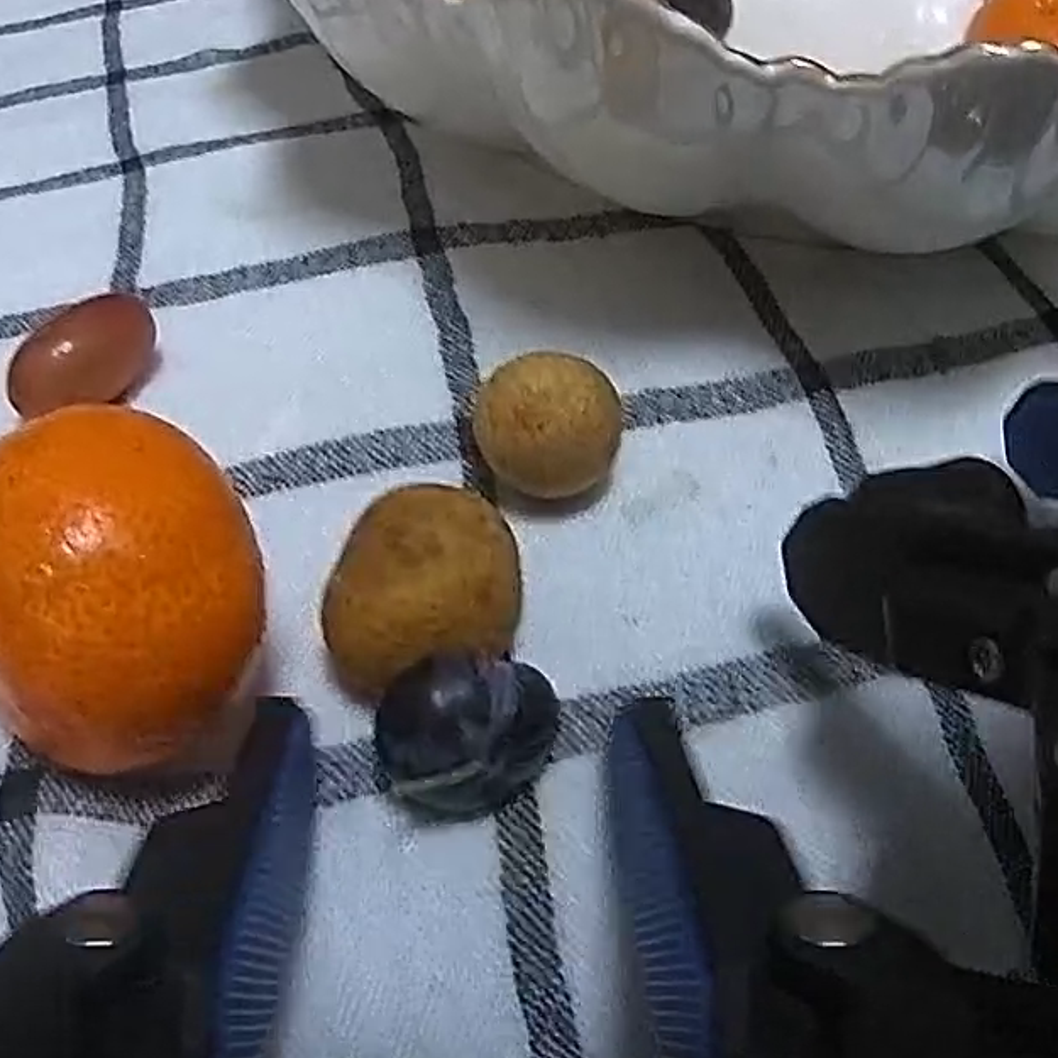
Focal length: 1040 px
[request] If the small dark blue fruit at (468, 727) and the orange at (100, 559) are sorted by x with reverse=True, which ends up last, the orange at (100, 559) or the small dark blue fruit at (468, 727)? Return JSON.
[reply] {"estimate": "the orange"}
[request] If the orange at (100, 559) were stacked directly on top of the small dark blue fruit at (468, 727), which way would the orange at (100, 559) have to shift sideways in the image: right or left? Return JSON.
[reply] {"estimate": "right"}
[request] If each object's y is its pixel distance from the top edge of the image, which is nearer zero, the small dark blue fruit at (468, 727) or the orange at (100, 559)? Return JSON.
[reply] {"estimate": "the orange"}
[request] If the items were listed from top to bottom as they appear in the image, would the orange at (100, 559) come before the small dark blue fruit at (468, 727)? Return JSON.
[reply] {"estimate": "yes"}
